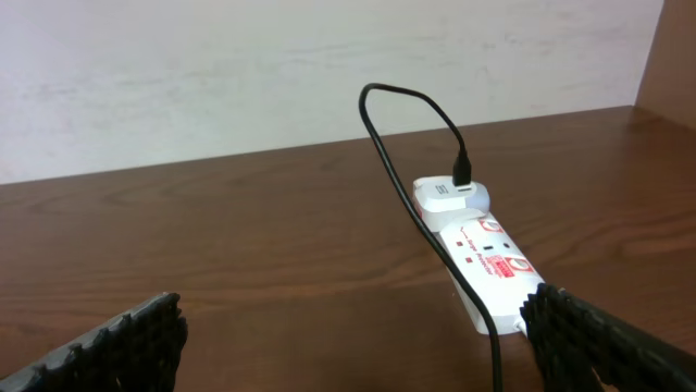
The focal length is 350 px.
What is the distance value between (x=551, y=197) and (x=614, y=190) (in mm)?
74

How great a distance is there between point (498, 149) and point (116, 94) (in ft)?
1.967

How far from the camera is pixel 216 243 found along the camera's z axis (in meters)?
0.409

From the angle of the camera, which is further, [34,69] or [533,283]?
[34,69]

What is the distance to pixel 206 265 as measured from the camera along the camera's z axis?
37.7 centimetres

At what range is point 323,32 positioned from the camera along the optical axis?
532mm

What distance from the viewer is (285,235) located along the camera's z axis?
1.332 feet

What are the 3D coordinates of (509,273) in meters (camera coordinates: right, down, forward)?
(0.132, 0.064, 0.283)

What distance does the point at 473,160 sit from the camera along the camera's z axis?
0.505m

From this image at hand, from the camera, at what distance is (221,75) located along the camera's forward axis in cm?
55.2

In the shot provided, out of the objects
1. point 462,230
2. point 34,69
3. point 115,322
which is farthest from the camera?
point 34,69

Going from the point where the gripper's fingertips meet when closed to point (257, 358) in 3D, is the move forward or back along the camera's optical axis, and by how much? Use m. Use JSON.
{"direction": "forward", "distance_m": 0.180}

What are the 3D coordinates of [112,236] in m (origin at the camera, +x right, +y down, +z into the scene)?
(-0.295, 0.054, 0.445)

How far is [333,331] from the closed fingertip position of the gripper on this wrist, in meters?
0.209

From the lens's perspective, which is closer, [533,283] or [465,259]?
[533,283]

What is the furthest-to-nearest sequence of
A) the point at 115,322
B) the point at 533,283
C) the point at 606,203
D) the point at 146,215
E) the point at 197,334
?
the point at 146,215 → the point at 606,203 → the point at 197,334 → the point at 533,283 → the point at 115,322

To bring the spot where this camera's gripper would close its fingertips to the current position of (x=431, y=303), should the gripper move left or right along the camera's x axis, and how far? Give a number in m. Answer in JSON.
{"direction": "right", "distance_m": 0.074}

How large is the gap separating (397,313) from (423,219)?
111 millimetres

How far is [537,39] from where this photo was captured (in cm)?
55.9

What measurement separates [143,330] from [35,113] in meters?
0.676

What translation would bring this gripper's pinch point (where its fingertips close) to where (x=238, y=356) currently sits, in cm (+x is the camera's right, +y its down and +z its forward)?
(-8.4, 9.3, 18.3)

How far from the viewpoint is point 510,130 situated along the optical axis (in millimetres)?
585

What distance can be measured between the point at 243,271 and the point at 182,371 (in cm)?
10.9

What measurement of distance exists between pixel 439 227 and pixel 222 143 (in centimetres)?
42.0

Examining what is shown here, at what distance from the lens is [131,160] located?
614 millimetres

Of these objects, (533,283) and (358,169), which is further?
(358,169)

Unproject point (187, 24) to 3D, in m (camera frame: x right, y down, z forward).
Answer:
(-0.230, -0.248, 0.512)
